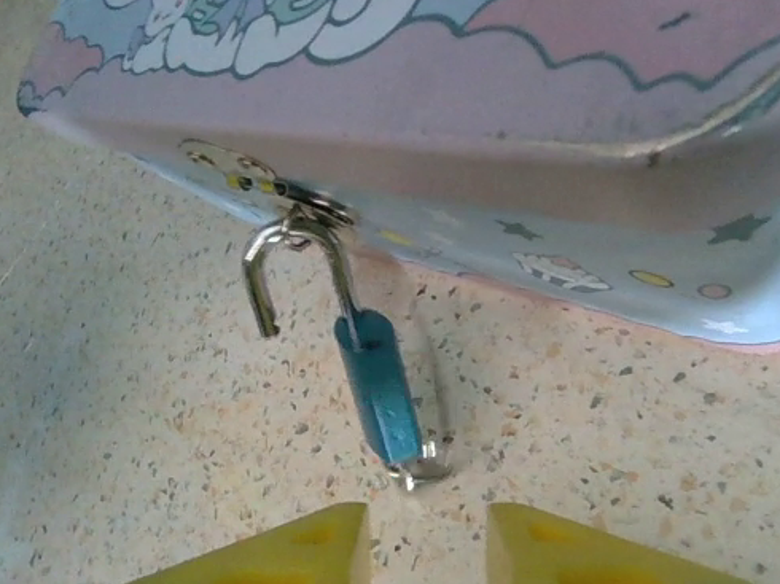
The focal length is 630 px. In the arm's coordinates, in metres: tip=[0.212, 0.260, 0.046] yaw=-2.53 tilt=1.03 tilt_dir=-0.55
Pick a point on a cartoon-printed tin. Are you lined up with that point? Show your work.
Cartoon-printed tin: pixel (545, 107)
Spot straight below the gripper: (532, 549)
Gap right in the image ≈ 0.039 m
Gap up in the image ≈ 0.034 m
Image right, in the arm's axes = (cos(yaw), sin(yaw)) = (cos(-2.53), sin(-2.53)) = (-0.819, -0.574)
Image up, in the arm's axes = (-sin(yaw), cos(yaw)) = (0.574, -0.819)
Move = gap right × image right + gap up × image up = 0.039 × (-0.819, -0.574) + 0.034 × (0.574, -0.819) = (-0.012, -0.050) m
Target = tip + move = (0.212, 0.260) + (-0.012, -0.050) = (0.200, 0.210) m
Length of the move = √((-0.012)² + (-0.050)²) = 0.051 m
Lined up (within 0.02 m)? 0.051 ≥ 0.02, so no
